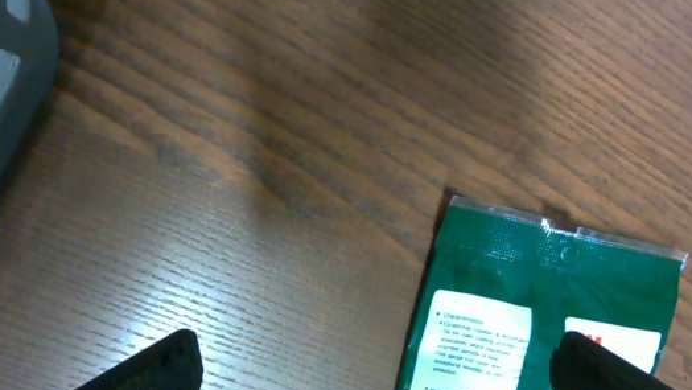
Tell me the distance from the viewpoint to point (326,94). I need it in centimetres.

19.6 cm

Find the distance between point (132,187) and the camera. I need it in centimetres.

18.6 cm

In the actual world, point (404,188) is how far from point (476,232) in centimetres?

4.0 cm

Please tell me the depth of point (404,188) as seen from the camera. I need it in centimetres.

20.3 cm

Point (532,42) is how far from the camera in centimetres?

20.9 cm

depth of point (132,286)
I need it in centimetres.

18.8 cm

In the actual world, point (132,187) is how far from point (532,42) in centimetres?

19.8 cm

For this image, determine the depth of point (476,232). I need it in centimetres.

20.0 cm

